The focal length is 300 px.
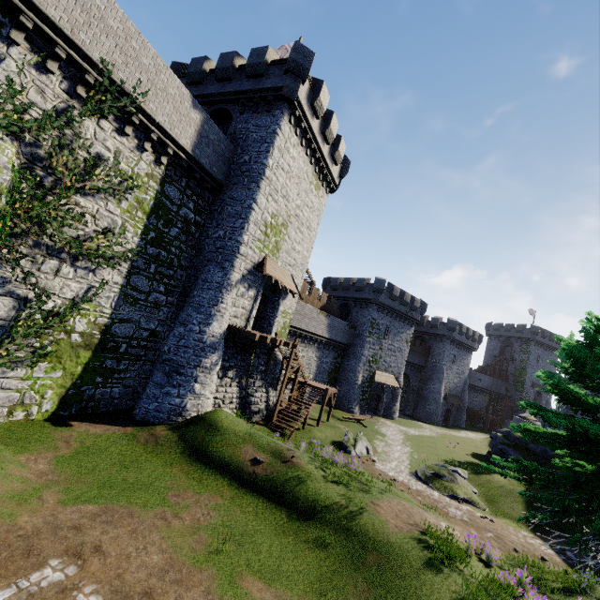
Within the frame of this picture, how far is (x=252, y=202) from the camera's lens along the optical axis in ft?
57.4

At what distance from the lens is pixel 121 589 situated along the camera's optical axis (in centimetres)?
666

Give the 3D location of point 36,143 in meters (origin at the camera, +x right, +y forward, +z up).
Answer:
(-9.26, 10.52, 5.48)

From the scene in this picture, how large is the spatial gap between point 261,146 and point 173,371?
45.5 ft

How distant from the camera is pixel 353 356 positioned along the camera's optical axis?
37.6 metres

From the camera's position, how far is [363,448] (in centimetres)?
2228

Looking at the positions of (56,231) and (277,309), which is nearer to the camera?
(56,231)

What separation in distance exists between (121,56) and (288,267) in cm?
1448

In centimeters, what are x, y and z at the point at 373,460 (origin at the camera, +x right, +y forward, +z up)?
(520, 2120, -1136)

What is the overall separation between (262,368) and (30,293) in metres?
14.2

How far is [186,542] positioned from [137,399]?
9.68 m

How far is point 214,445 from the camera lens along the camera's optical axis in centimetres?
1414

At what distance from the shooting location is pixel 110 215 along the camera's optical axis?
13258 mm

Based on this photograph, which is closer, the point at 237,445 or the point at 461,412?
the point at 237,445

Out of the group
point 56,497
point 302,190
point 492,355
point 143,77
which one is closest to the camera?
point 56,497

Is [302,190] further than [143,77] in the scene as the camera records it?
Yes

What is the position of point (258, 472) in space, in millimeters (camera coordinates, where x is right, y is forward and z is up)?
(-1823, 13109, -7517)

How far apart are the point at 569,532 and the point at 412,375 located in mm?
34088

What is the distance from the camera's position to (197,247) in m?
18.1

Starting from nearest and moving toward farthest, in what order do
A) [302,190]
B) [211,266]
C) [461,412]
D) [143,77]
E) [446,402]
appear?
[143,77], [211,266], [302,190], [446,402], [461,412]

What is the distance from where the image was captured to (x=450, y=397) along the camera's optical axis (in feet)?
166

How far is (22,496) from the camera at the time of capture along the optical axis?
8.25 m

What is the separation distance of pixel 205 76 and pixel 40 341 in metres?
19.7
